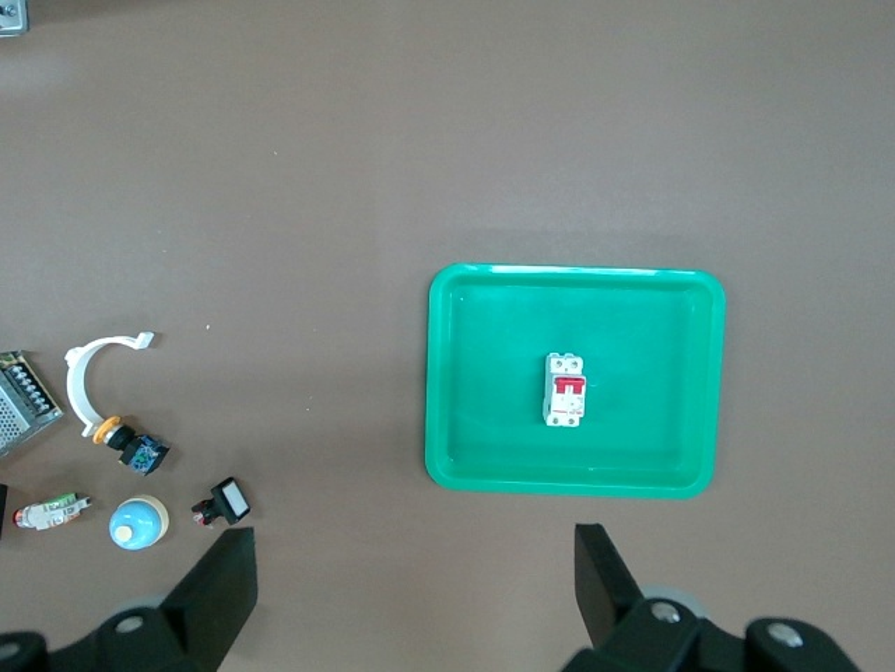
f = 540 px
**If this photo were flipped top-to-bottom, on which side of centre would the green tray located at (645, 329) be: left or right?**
Right.

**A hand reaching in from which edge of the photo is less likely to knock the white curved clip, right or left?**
Right.

